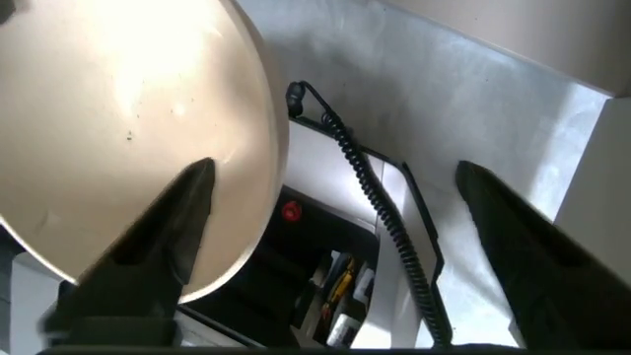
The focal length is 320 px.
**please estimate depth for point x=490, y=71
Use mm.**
Point x=490, y=71 sits about 580 millimeters away.

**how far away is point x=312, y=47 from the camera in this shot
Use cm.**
Approximately 63.6 centimeters.

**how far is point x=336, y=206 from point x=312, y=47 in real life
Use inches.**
That's roughly 13.9 inches.

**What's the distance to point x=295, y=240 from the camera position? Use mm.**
493 millimeters or so.

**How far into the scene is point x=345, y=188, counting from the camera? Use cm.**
43.0 centimeters or so.

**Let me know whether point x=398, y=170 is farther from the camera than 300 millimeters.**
yes

